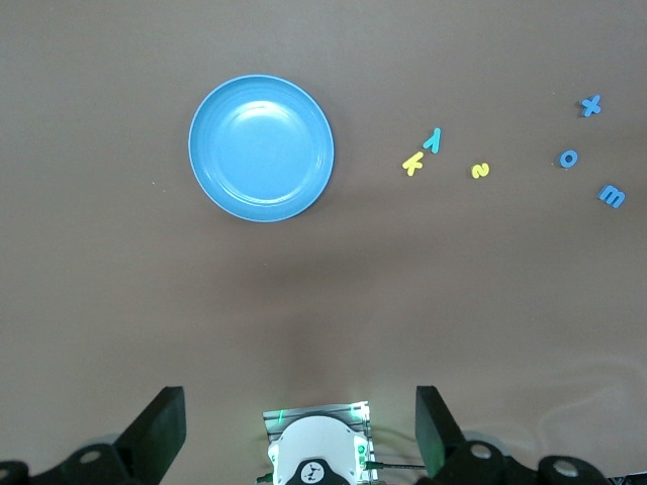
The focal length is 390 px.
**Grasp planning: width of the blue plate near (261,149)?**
0.197 meters

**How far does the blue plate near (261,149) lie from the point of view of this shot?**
0.551 meters

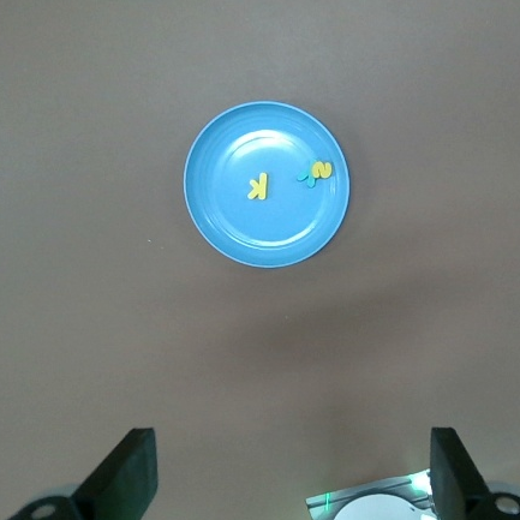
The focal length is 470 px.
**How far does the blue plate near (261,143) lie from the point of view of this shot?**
0.564 meters

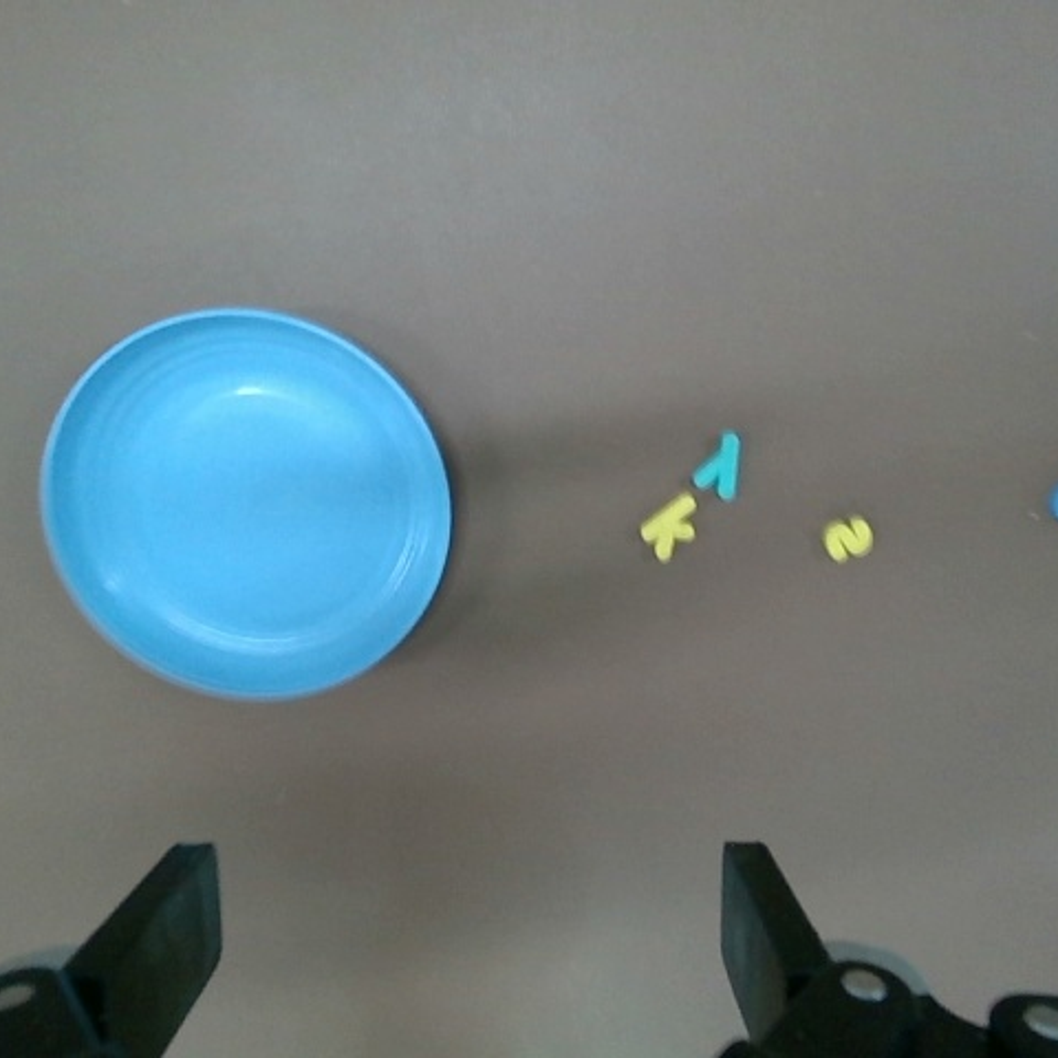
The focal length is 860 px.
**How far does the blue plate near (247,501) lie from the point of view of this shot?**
0.438 meters

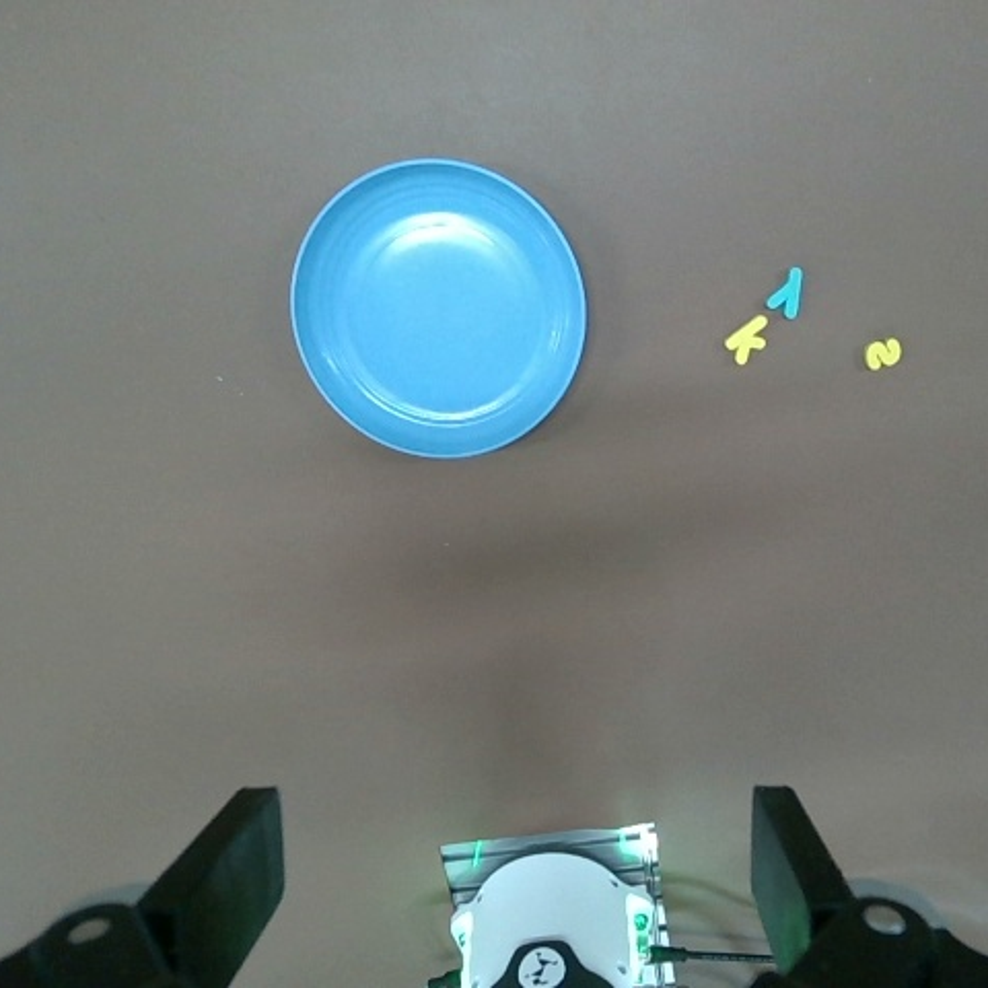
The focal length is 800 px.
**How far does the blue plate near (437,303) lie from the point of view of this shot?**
0.552 meters

